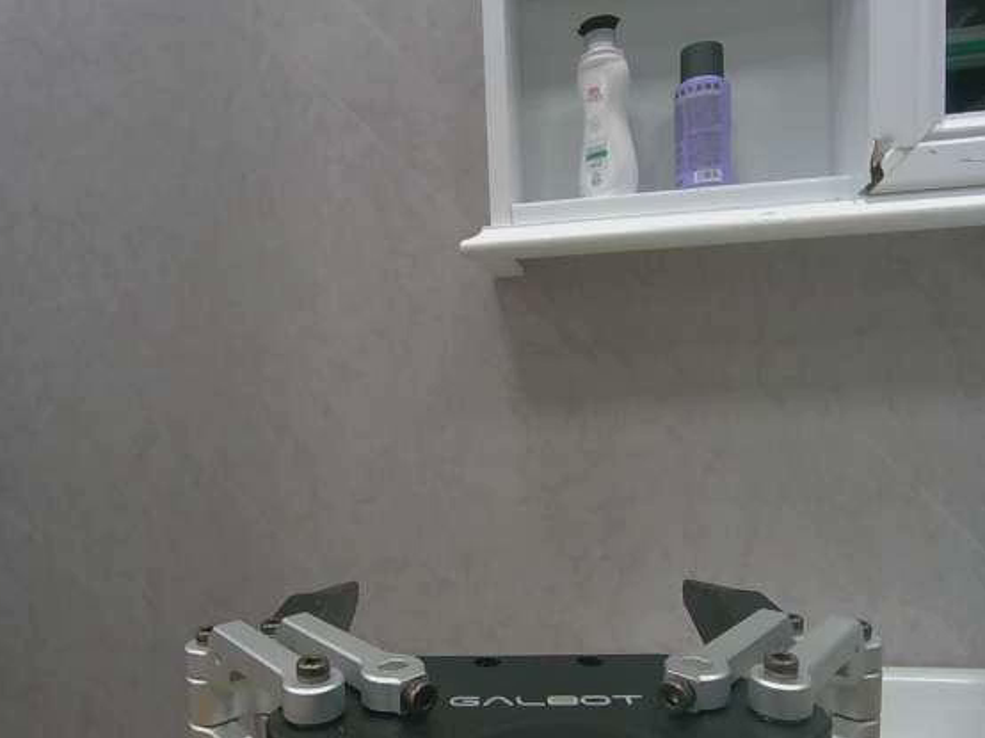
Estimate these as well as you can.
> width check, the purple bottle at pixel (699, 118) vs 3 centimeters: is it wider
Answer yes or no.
Yes
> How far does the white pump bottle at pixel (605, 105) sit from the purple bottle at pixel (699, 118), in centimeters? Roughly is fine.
8 centimeters
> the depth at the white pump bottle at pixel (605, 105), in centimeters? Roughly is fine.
56 centimeters
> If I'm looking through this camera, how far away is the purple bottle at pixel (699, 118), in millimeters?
553 millimeters
